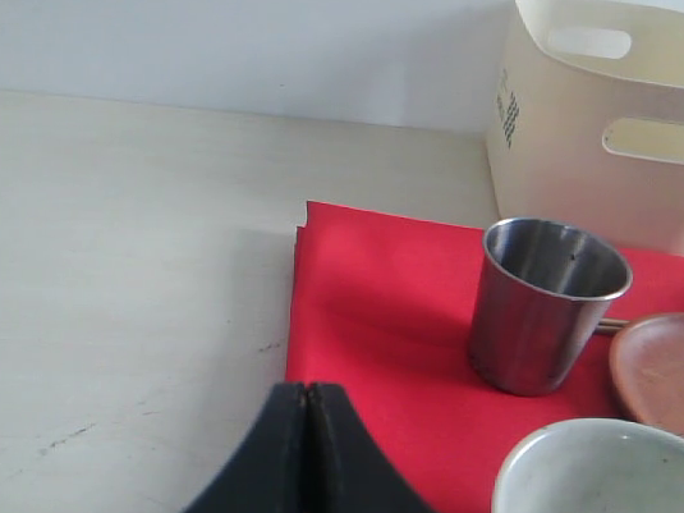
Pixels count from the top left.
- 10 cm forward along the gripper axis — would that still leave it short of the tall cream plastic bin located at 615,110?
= yes
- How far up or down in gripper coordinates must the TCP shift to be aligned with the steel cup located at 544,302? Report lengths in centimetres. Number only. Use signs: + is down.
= 5.7
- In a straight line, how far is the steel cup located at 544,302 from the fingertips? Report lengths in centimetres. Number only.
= 22.5
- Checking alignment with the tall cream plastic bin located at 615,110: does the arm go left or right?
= right
